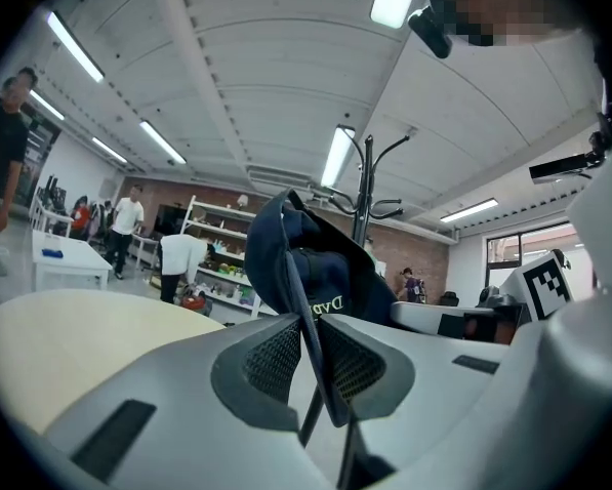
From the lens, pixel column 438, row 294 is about 352 cm away.
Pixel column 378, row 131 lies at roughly 151 cm from the camera.
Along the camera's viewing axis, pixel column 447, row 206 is 245 cm out.
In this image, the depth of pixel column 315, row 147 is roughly 209 cm.
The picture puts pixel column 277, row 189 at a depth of 318 cm.
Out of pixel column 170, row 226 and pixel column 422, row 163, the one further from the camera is pixel column 170, row 226.
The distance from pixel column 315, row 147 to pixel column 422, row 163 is 162 cm.
